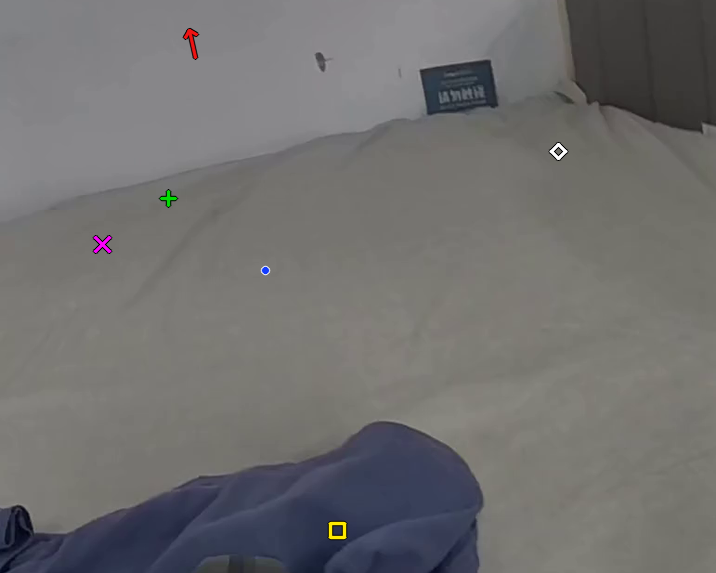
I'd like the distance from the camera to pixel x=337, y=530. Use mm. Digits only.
172
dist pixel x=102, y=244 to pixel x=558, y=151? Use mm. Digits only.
668
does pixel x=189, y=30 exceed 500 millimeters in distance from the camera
Yes.
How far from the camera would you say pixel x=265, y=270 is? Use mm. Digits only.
516
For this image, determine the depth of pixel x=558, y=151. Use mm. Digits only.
730
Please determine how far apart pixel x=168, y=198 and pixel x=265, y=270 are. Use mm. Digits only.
444
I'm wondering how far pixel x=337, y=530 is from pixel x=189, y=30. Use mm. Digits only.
1164
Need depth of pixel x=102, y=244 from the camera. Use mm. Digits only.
687
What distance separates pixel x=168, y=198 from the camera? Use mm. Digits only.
866
